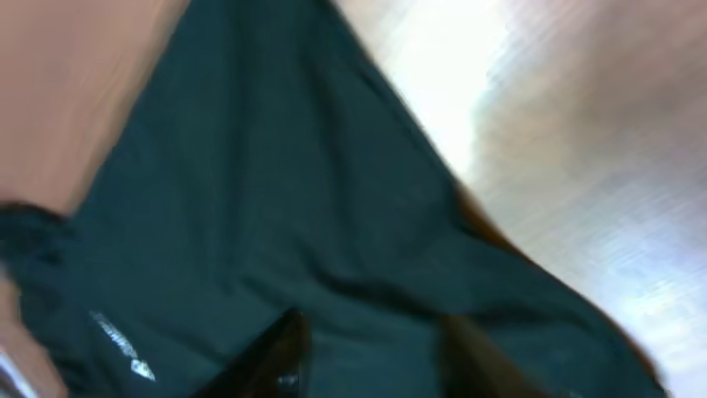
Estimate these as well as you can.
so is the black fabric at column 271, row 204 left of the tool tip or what yep
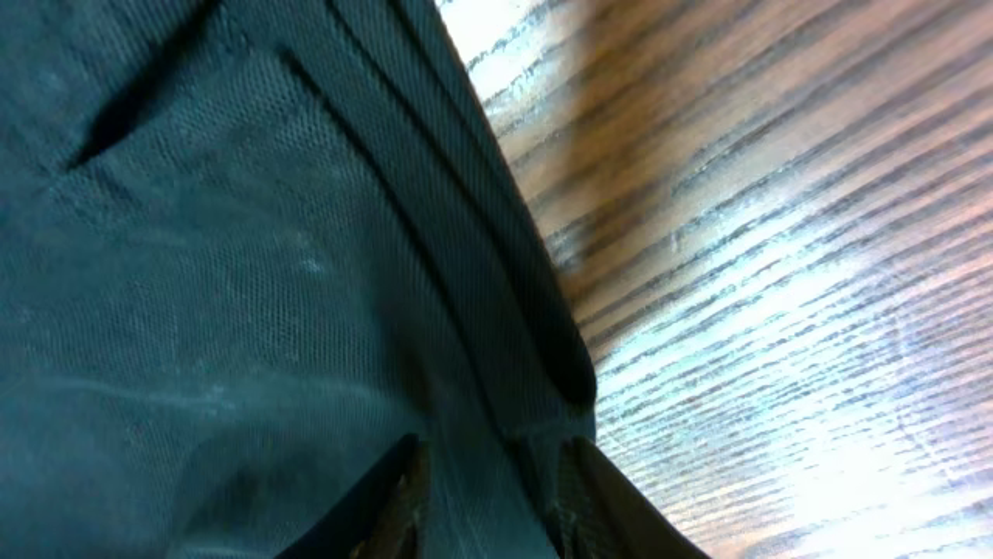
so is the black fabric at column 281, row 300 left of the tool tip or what yep
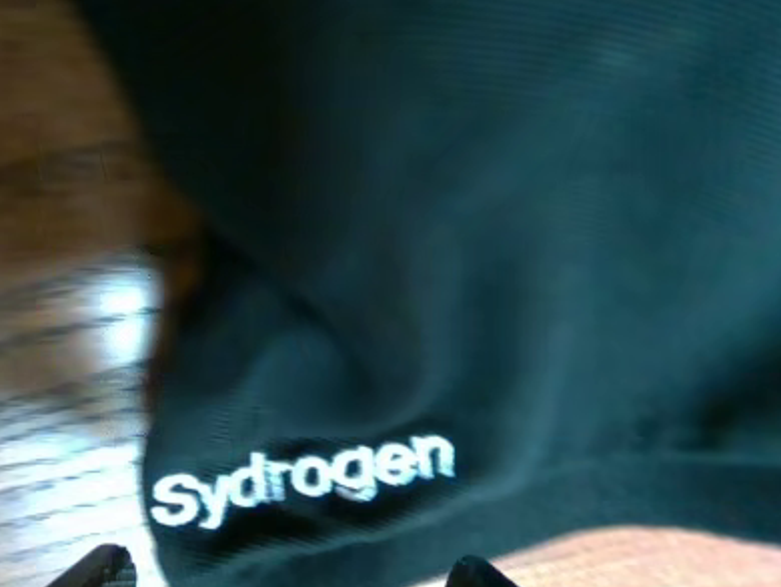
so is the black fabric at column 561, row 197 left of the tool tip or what nope
